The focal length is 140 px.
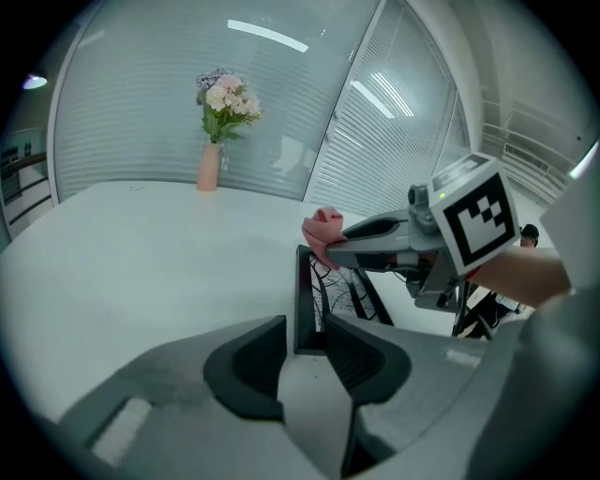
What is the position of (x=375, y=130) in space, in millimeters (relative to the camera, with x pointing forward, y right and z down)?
(507, 334, -506)

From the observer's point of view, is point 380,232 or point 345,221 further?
point 345,221

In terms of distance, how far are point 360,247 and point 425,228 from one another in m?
0.06

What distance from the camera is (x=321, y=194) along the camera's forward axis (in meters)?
0.59

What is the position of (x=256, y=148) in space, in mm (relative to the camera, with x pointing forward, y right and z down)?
(401, -149, -302)

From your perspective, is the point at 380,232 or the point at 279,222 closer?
the point at 380,232

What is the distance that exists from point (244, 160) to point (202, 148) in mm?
138

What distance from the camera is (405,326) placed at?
149 millimetres

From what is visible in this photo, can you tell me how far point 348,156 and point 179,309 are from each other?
0.68 meters

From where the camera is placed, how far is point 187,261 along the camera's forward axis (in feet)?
0.43

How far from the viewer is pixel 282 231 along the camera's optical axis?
0.894ft

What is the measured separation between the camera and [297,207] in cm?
45.7

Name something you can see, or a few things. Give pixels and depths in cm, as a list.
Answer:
- cloth (322,232): 17.1 cm

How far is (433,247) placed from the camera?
8.8 centimetres

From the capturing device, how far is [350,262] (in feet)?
0.51

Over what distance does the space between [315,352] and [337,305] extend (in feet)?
0.19

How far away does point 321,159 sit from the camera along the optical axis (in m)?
0.50

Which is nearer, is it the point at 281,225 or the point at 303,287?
the point at 303,287
